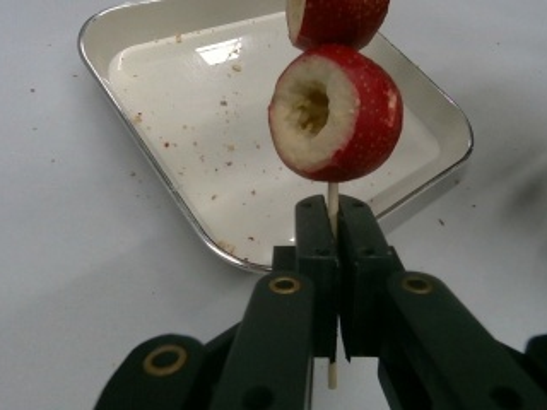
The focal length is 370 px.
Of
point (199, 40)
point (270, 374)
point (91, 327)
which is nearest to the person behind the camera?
point (270, 374)

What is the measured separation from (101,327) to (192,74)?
4.83 inches

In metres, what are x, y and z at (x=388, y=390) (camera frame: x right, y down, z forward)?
(0.022, 0.036, 0.070)

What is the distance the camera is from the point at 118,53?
182mm

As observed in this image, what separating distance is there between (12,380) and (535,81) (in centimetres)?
33.1

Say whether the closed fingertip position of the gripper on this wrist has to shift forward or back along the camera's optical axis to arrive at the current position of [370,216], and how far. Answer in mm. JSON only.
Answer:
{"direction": "back", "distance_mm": 23}

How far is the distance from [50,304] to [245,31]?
0.167 m

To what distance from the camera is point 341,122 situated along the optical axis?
77 mm

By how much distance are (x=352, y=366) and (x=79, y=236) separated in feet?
0.354

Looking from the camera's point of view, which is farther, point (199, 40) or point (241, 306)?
point (199, 40)

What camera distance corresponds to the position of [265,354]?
54 millimetres

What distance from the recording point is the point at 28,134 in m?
0.154

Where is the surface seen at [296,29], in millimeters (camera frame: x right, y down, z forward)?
(6, -42, 89)

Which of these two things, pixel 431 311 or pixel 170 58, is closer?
pixel 431 311

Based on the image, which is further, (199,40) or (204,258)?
(199,40)

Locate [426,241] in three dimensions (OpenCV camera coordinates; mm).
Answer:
(69, 17, 165)

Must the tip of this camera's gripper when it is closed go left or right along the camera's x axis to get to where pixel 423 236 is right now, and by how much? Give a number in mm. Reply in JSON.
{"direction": "right", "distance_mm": 53}

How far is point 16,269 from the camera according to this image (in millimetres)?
127

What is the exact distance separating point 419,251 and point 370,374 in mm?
59

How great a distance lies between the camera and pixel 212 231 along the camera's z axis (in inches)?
5.69

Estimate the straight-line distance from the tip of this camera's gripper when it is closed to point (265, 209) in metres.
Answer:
0.045

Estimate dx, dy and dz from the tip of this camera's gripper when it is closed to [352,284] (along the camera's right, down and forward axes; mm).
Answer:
(1, 9, -38)

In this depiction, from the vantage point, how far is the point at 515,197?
19.1 cm

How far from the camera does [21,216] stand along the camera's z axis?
136mm

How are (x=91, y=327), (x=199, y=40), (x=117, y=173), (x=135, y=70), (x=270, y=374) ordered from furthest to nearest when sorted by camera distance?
1. (x=199, y=40)
2. (x=135, y=70)
3. (x=117, y=173)
4. (x=91, y=327)
5. (x=270, y=374)

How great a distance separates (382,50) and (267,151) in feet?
0.324

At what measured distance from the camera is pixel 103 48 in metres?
0.174
